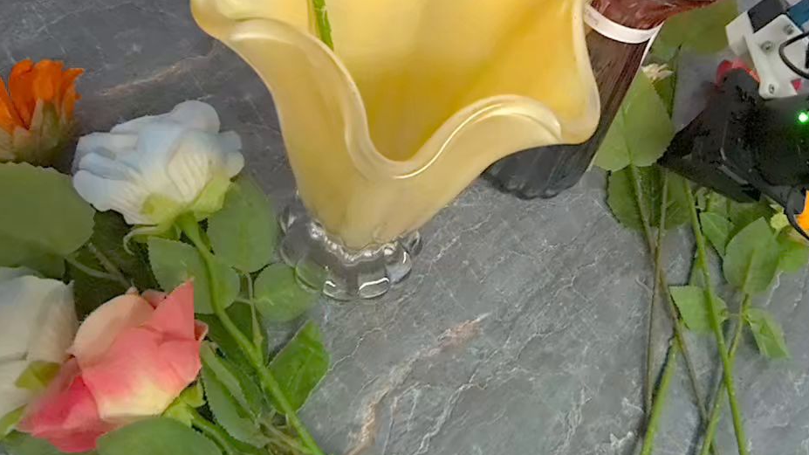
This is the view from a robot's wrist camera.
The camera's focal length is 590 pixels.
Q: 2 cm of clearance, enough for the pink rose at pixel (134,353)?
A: no
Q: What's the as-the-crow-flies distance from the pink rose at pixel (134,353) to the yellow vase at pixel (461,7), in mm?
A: It comes to 211 mm.
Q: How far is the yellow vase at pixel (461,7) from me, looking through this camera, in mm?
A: I'd say 270 mm.
